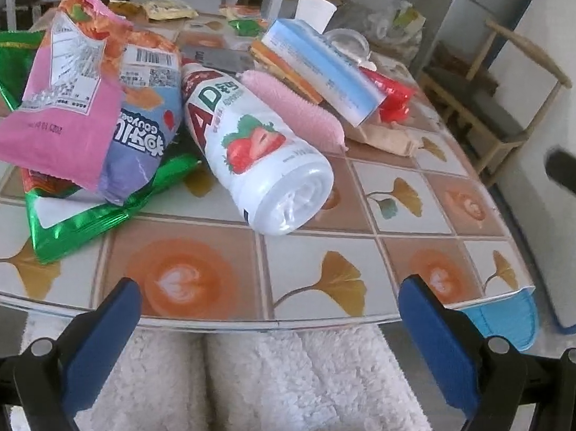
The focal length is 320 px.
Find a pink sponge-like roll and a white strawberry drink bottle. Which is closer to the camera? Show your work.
Pink sponge-like roll: at (314, 124), depth ≈ 25.9 cm
White strawberry drink bottle: at (279, 181), depth ≈ 18.1 cm
Depths: 18.1 < 25.9
Closer: white strawberry drink bottle
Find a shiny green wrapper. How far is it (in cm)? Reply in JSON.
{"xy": [13, 48], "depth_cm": 18.7}
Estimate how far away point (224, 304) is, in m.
0.179
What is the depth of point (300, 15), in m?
0.518
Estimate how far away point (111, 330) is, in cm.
8.2
